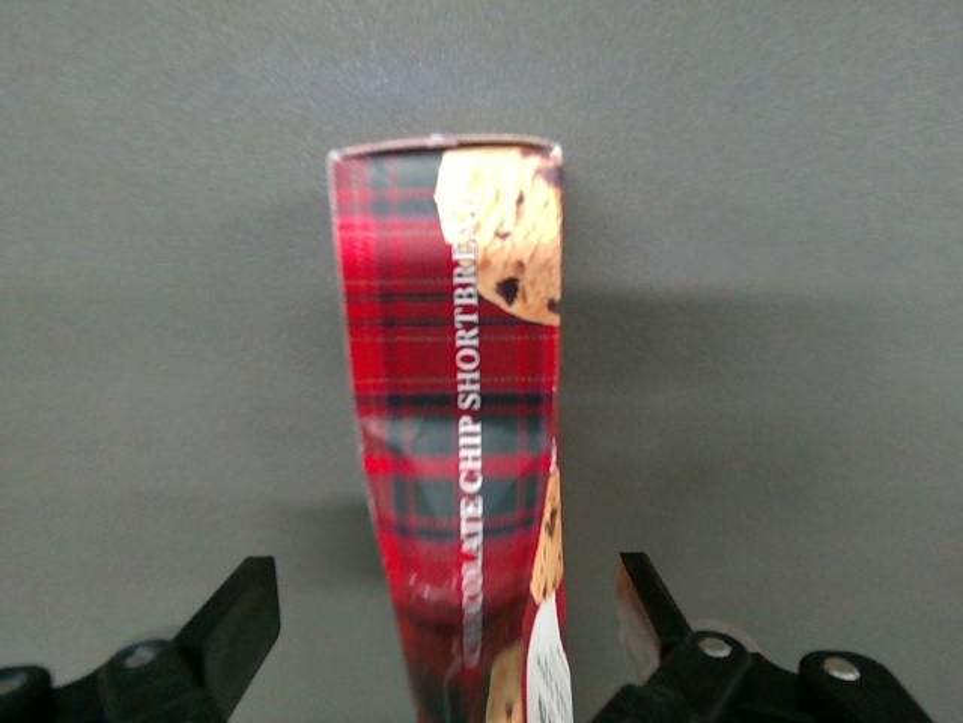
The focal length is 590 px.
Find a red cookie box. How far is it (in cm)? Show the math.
Pixel: (450, 378)
Opposite edges: (358, 431), (558, 427)
Apparent size = √((558 − 358)² + (431 − 427)²) = 200 px
Actual size ≈ 4.5 cm
Distance from the camera = focal length × actual size / apparent size = 590 × 4.5 / 200 = 13.3 cm
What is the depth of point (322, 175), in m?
0.17
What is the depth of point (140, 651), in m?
0.10
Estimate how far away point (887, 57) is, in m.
0.17
